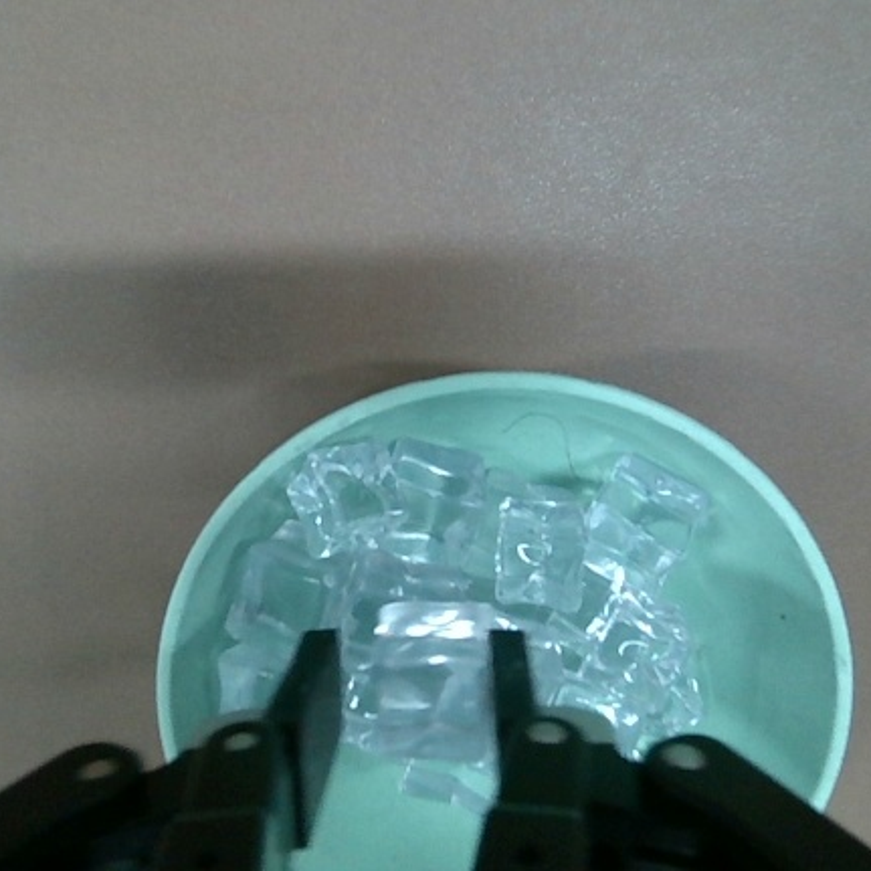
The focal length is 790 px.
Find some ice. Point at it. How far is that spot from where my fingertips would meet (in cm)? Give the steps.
Where the fingertips would meet: pixel (413, 673), depth ≈ 16.4 cm
Ice: pixel (544, 528), depth ≈ 18.1 cm
Forward = object depth − fingertip depth = 18.1 − 16.4 = 1.7 cm
Right of the fingertips ≈ 2.9 cm
Down from the fingertips ≈ -2.7 cm
Straight-line distance = √(forward² + right² + down²) = √(1.7² + 2.9² + (-2.7)²) = 4.3 cm
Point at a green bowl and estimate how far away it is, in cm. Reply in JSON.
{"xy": [754, 589], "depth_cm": 17.4}
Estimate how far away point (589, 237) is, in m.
0.19
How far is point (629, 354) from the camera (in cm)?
19.4
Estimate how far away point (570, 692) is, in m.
0.18
